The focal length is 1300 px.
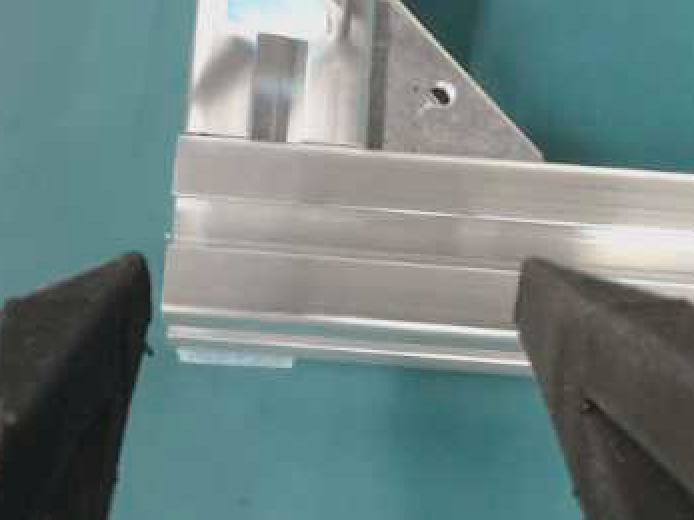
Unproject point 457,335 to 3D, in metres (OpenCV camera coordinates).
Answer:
(0.017, 0.012, 0.204)

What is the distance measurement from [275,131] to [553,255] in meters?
0.048

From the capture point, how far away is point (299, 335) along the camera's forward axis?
0.684ft

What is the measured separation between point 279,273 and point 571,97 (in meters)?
0.073

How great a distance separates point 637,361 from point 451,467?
0.349 feet

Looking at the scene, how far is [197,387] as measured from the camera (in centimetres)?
22.3

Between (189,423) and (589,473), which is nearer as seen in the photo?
(589,473)

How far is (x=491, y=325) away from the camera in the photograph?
0.204 metres

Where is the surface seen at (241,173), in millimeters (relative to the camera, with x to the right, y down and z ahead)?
(-17, -14, 206)

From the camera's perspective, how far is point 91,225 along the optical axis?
22.9 cm

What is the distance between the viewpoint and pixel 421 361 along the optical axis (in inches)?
8.53

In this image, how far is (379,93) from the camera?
215 mm

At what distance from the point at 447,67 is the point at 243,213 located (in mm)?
43

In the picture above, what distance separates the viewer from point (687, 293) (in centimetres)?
20.9

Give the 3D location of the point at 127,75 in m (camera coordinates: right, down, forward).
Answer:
(-0.041, -0.034, 0.238)

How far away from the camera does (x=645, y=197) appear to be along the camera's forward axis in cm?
21.0

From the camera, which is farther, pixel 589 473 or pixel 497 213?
pixel 497 213

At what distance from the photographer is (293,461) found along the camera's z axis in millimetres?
221

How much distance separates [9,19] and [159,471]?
8.9cm

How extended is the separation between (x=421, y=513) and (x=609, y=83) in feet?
0.287

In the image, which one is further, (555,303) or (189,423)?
(189,423)
